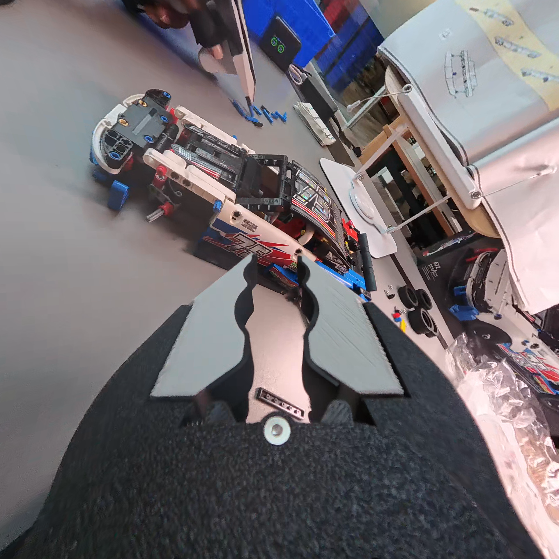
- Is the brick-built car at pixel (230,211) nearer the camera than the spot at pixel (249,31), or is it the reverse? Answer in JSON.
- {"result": "brick-built car at pixel (230,211)"}
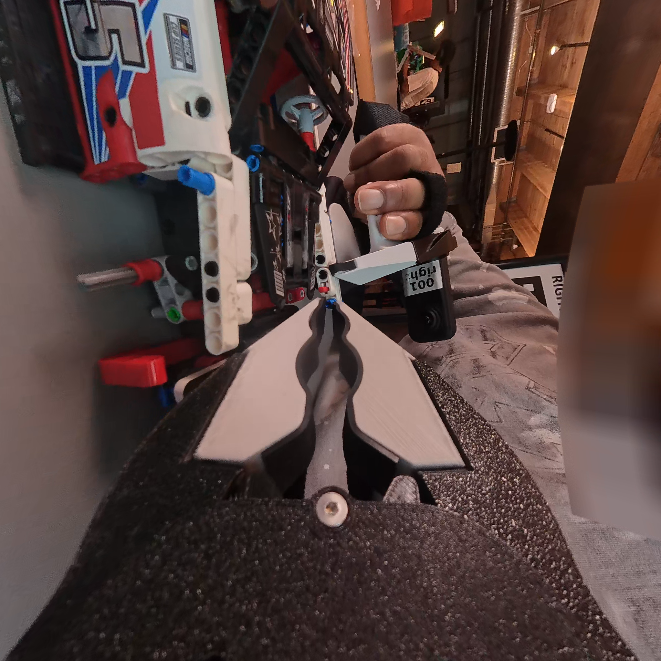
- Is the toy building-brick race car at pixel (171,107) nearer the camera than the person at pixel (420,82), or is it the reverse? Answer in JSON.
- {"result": "toy building-brick race car"}
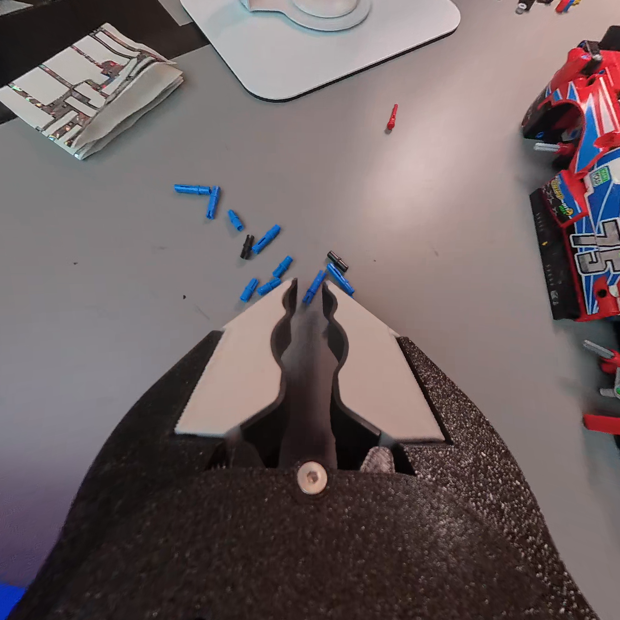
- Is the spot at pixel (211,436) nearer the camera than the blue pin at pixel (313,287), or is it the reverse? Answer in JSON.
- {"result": "spot at pixel (211,436)"}
